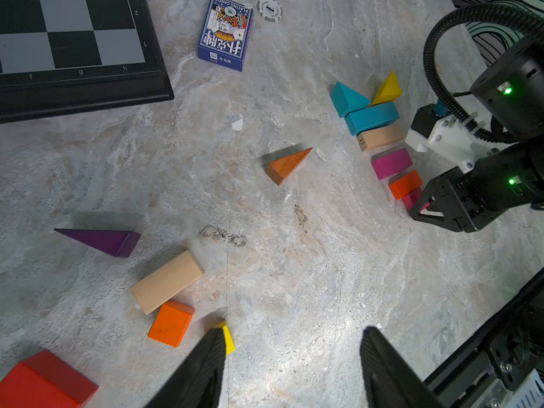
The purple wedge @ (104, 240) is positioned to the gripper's left.
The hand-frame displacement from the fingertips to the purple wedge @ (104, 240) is 175 mm left, 34 mm down and 116 mm forward.
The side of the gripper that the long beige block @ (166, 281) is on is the left.
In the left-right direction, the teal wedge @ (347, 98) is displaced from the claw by 81 mm right.
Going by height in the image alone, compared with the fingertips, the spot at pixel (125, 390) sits lower.
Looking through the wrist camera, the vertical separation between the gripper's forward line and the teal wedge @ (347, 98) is 71 mm up.
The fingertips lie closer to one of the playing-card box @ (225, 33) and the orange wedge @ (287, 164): the orange wedge.
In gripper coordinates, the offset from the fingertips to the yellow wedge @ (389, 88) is 151 mm right, 83 mm up and 329 mm forward.
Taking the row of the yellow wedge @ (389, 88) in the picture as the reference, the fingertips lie below it.
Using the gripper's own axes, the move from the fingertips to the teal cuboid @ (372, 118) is 123 mm right, 44 mm up and 305 mm forward.
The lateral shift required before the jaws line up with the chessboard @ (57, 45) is 232 mm left.
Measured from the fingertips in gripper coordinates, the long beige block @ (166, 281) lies 120 mm left, 70 mm down and 105 mm forward.
